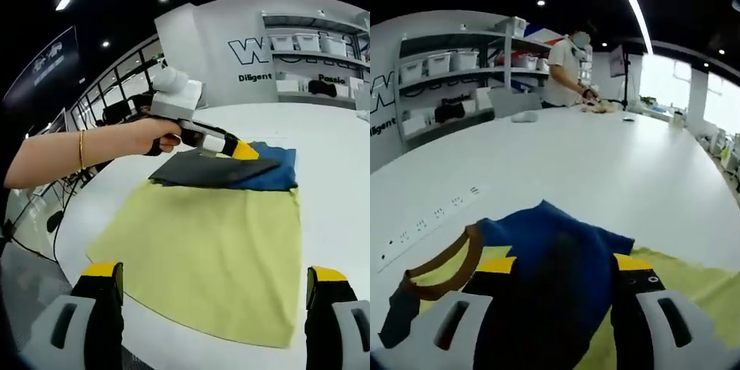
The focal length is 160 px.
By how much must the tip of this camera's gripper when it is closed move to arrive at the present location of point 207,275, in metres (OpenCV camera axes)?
(-0.006, 0.049, 0.054)

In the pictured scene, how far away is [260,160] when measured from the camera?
0.321m

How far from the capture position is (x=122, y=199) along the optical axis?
0.401 meters

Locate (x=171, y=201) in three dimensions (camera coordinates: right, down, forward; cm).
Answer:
(-2.7, 3.3, 32.2)

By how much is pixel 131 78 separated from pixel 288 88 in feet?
11.587

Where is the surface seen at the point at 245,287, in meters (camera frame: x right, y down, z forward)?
(0.064, 0.114, 0.146)

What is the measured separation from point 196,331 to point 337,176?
35.0 centimetres

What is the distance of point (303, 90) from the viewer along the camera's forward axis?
1.313m

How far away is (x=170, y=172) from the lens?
411 millimetres

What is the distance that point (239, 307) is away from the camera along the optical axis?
5.10 inches

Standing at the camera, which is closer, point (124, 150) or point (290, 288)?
point (290, 288)

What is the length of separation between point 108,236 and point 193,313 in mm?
235

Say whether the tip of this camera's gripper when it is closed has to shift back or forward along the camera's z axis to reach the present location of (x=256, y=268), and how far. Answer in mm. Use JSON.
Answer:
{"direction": "forward", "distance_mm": 37}

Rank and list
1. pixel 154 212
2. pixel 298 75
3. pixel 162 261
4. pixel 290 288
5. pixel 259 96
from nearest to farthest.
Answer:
pixel 290 288, pixel 162 261, pixel 154 212, pixel 298 75, pixel 259 96

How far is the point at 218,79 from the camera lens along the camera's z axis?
2.206m

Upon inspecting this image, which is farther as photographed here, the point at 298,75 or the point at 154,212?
the point at 298,75

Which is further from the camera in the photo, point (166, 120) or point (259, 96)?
point (259, 96)

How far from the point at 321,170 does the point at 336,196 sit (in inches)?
3.15

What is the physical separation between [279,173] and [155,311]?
301 millimetres

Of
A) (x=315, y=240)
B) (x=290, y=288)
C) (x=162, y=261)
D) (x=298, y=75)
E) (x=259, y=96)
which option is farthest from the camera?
(x=259, y=96)

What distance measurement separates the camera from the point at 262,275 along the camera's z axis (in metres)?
0.149

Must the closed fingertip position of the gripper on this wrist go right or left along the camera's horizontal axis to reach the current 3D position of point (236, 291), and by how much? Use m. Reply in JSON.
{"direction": "right", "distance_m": 0.022}

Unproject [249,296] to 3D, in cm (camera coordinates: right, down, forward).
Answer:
(6.5, 12.1, 13.5)

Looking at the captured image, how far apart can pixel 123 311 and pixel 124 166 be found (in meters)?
0.531

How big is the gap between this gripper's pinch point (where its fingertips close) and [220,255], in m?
0.077

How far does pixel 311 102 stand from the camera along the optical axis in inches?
59.64

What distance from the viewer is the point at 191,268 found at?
19.1 cm
